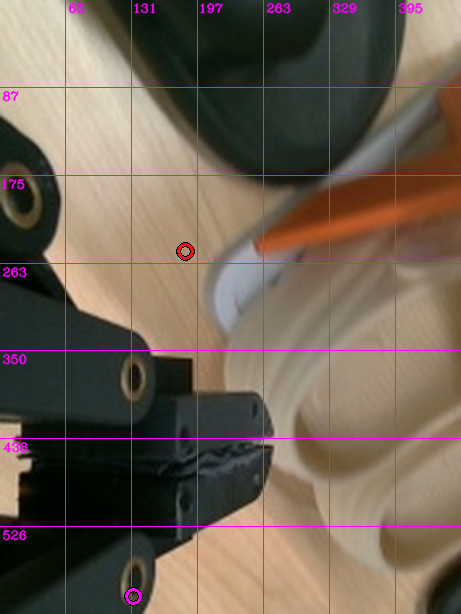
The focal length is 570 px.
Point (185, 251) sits 0.251 m from the camera.
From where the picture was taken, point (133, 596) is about 0.070 m away.
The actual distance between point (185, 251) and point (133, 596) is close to 0.191 m.
